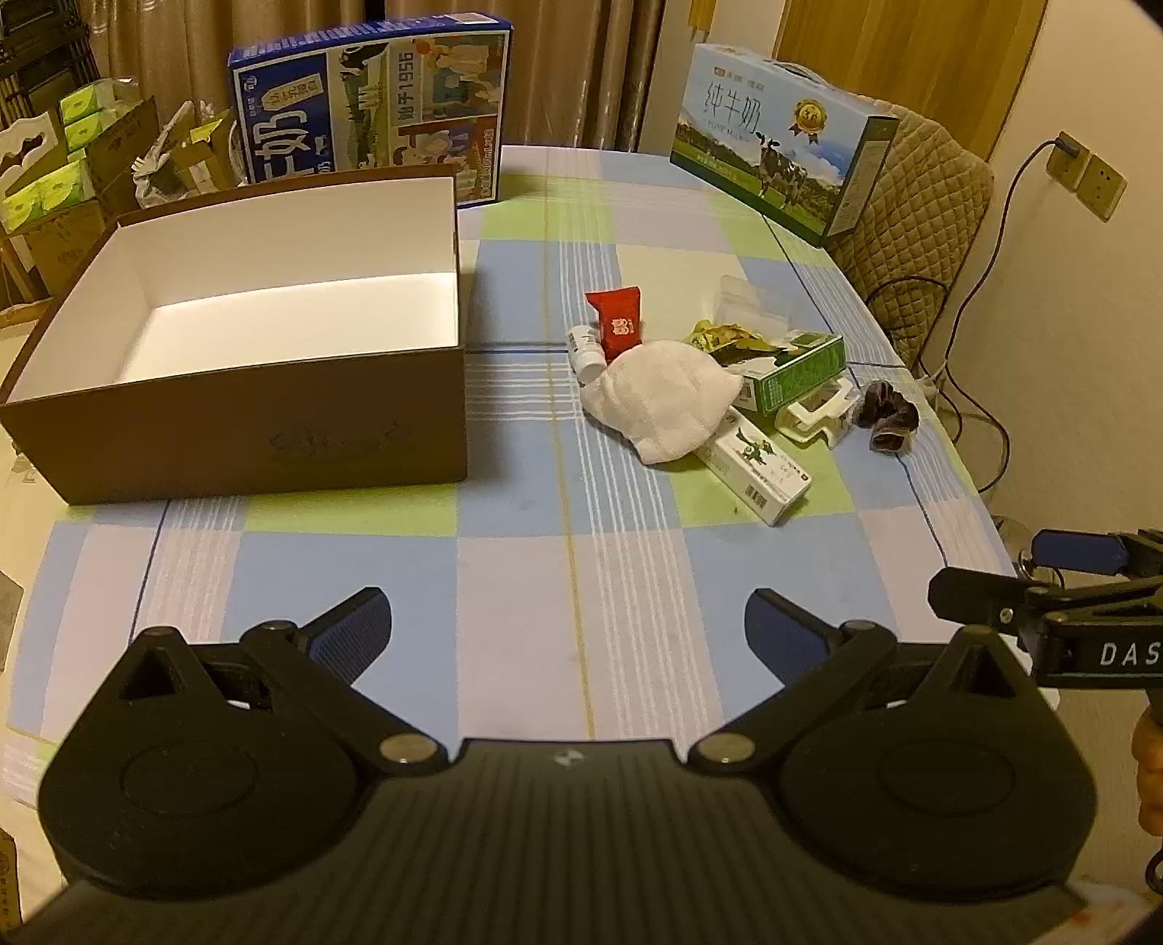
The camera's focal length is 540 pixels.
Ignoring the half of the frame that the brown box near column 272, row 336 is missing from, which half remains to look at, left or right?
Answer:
left
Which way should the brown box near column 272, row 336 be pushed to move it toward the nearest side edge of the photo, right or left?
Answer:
left
